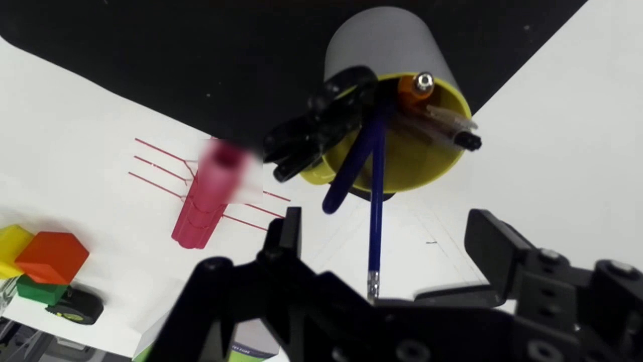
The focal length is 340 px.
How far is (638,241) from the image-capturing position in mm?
364

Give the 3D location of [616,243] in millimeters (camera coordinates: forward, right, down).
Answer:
(370, 322, 67)

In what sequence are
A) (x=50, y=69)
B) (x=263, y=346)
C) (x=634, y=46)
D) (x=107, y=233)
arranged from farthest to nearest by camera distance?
(x=263, y=346) > (x=107, y=233) > (x=50, y=69) > (x=634, y=46)

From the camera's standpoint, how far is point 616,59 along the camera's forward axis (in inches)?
9.55

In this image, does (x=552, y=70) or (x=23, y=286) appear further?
(x=23, y=286)

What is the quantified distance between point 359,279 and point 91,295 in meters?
0.454

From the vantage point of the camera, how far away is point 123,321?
64.7 cm

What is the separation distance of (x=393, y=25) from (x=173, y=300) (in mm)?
542

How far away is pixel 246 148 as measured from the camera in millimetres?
325

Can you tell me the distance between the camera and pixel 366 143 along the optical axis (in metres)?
0.178

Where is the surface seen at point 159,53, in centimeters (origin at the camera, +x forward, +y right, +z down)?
(26.9, -12.3, -10.0)

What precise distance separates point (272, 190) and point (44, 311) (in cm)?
60.2

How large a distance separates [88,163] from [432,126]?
361 mm

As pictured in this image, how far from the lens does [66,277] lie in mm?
453

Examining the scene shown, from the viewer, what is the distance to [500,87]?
10.40 inches

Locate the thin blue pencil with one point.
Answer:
(376, 211)

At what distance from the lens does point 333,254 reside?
0.435 m

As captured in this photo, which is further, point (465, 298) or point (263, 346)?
point (263, 346)
